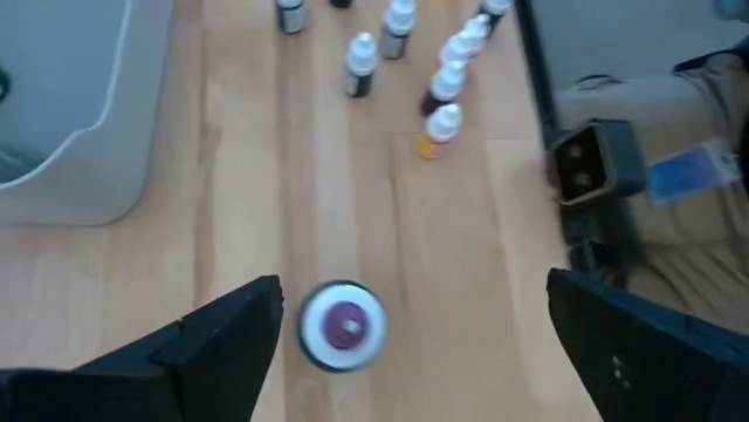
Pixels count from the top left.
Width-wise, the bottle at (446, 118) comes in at 0.018 m.
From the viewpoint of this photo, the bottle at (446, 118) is 0.222 m away.
